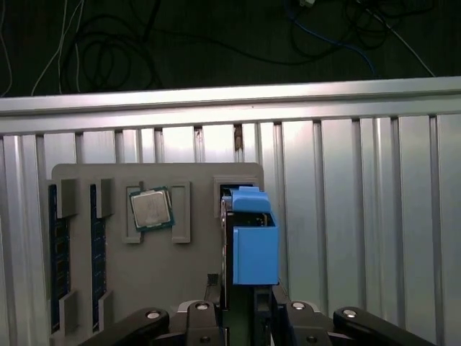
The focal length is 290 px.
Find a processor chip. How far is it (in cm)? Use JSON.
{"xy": [151, 205], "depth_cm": 26.7}
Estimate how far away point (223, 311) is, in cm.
12.8
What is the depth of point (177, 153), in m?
0.288
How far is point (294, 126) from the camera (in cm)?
29.0
